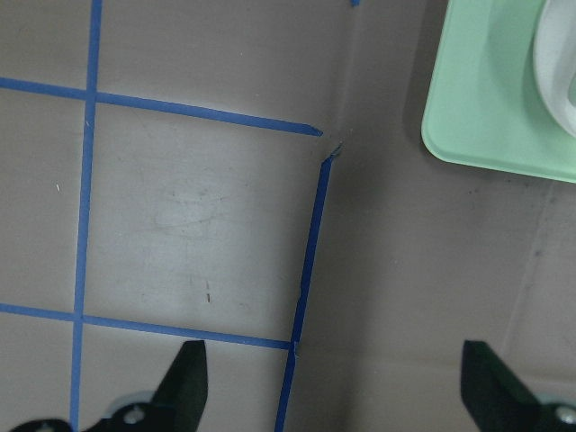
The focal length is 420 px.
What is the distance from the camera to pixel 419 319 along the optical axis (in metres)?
0.470

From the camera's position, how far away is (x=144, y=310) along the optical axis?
0.461 metres

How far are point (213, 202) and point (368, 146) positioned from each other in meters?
0.169

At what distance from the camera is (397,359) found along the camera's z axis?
0.480 m

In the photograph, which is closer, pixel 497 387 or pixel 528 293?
pixel 497 387

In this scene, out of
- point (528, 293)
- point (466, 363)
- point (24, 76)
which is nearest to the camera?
point (466, 363)

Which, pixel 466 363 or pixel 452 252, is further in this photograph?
pixel 452 252

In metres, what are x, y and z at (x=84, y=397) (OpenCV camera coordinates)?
(-0.244, 0.209, 0.483)

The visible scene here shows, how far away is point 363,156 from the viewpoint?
429mm

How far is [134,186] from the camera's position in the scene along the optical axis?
0.431 metres

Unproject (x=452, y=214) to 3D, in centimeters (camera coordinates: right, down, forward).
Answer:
(16.5, -0.1, 44.5)

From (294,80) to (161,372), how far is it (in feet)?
1.152

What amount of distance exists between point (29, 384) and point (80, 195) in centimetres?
23.5

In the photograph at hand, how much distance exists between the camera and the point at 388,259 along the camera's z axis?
1.489ft

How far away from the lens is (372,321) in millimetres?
469

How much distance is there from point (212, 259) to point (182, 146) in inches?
4.82

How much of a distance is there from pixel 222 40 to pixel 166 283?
0.256m

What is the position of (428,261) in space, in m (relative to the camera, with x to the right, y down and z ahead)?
(0.144, 0.049, 0.455)

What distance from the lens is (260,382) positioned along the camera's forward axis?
482 mm

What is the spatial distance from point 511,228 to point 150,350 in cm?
41.7

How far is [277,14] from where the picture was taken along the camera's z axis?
1.306 feet

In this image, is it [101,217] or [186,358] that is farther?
[101,217]

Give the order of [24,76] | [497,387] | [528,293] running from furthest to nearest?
[528,293]
[24,76]
[497,387]
